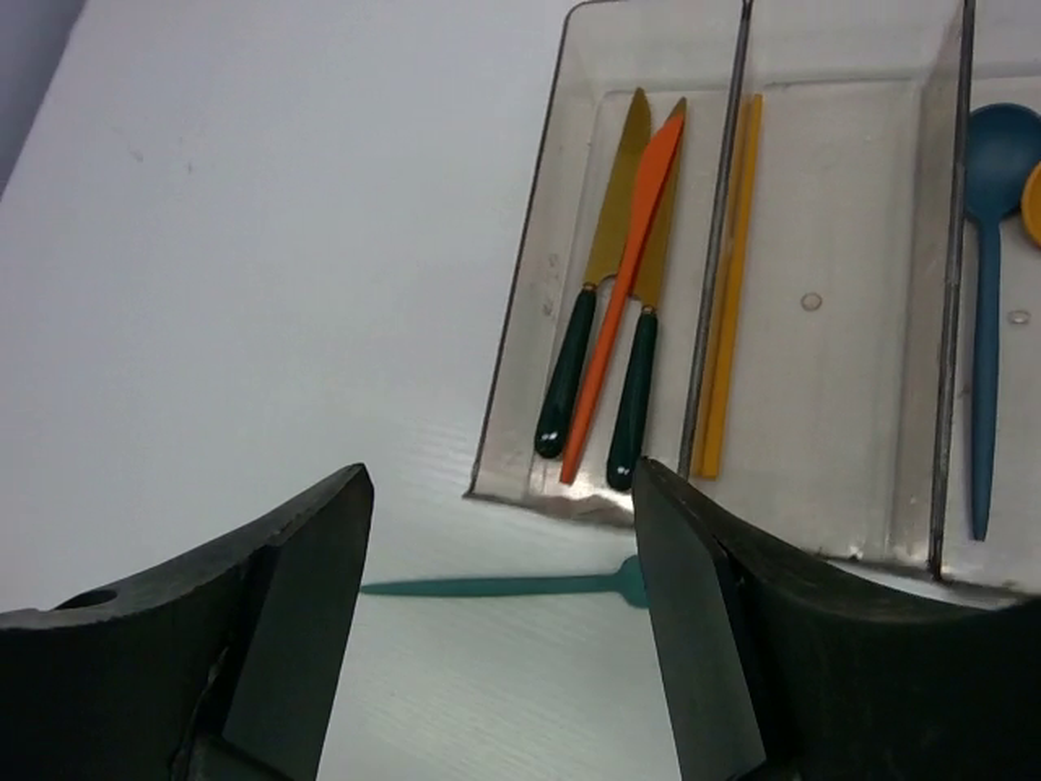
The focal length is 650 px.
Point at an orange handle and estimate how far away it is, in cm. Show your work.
Location: (659, 153)
Edges: (561, 470), (669, 120)
Size in pixels = √((669 − 561)² + (470 − 120)²) = 366 px
Physical size ≈ 18.2 cm
Depth = focal length × physical size / size in pixels = 650 × 18.2 / 366 = 32.3 cm
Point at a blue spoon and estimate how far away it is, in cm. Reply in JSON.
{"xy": [1002, 153], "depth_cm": 26.0}
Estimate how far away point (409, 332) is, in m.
0.347
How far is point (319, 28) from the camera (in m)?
0.433
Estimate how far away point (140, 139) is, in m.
0.461
